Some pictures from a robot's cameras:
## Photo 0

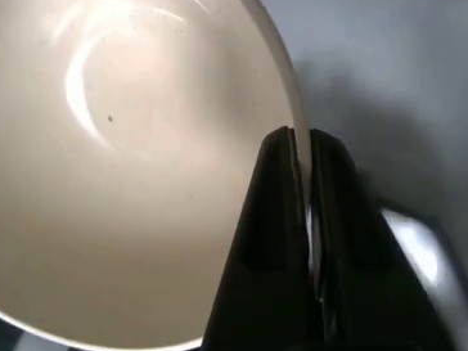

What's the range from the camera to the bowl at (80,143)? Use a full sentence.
The bowl at (80,143) lies at roughly 19.4 cm from the camera.
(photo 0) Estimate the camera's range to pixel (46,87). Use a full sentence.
Pixel (46,87) sits 18.5 cm from the camera.
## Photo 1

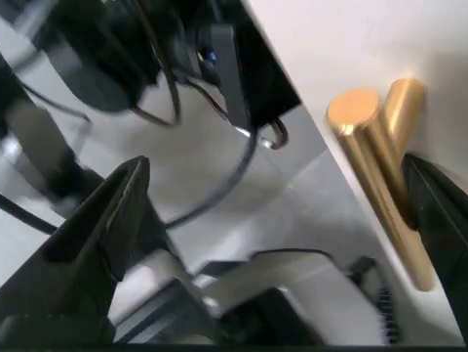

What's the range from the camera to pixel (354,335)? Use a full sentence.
Relative to the camera, pixel (354,335) sits at a depth of 65.0 cm.
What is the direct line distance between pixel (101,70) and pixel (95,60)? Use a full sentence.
Going straight from pixel (101,70) to pixel (95,60) covers 0.9 cm.
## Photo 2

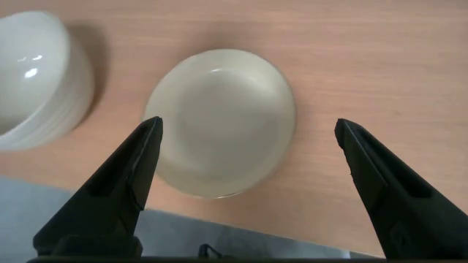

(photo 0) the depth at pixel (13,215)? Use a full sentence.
The z-distance from the camera to pixel (13,215) is 18.1 cm.
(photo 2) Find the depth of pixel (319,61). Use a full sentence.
The range from the camera to pixel (319,61) is 23.9 cm.
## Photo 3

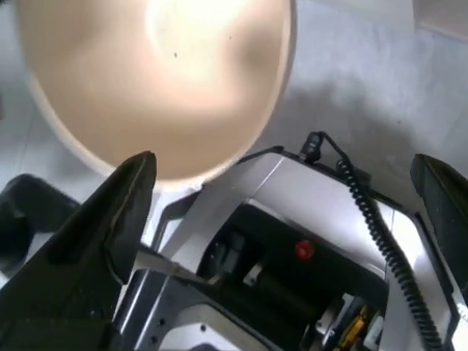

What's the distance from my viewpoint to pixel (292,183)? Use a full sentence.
The photo places pixel (292,183) at a depth of 55.7 cm.
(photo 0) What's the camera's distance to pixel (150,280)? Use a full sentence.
The scene depth at pixel (150,280) is 17.4 cm.
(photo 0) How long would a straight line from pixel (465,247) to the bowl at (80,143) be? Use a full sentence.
The 3D distance between pixel (465,247) and the bowl at (80,143) comes to 59.9 cm.
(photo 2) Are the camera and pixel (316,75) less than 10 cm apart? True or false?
false
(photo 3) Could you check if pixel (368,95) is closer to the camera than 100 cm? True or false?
true
